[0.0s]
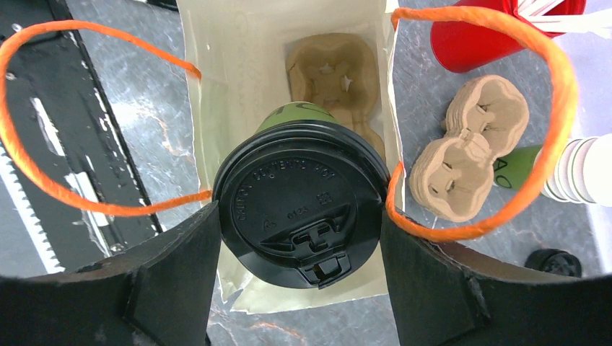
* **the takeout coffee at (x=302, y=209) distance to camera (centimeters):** 14.3
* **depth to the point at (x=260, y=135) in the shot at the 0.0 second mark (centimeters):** 13.6
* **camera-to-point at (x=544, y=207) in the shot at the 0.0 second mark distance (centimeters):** 56.5
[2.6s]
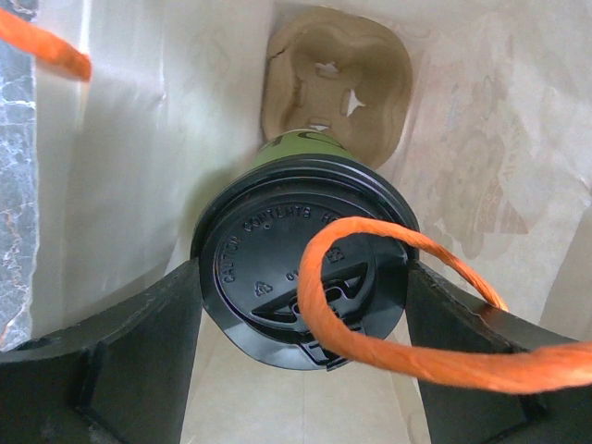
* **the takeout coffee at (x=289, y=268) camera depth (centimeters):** 14.3
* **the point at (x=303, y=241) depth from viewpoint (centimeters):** 13.9
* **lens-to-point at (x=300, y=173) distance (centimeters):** 13.5
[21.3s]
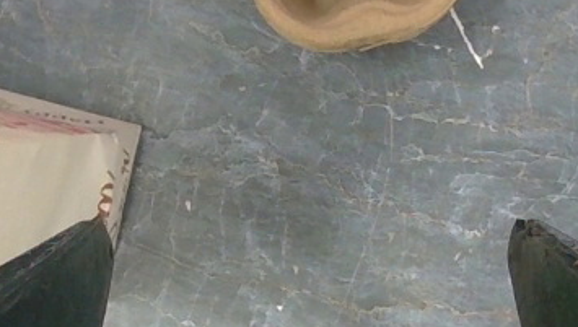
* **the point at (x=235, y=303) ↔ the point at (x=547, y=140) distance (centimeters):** 20.2
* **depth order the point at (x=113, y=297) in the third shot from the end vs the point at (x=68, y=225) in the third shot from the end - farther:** point at (x=68, y=225) in the third shot from the end
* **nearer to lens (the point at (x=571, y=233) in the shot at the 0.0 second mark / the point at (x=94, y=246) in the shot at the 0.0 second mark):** point at (x=94, y=246) in the shot at the 0.0 second mark
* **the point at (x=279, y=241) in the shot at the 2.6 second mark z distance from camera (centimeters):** 14.0
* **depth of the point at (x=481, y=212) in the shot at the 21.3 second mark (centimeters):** 39.8
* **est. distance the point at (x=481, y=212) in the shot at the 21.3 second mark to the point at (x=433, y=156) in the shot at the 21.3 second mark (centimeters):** 4.1
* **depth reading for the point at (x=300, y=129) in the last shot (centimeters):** 40.7
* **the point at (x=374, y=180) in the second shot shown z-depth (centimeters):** 13.6
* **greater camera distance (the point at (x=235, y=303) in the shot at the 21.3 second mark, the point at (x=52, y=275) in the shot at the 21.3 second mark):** point at (x=235, y=303) in the shot at the 21.3 second mark
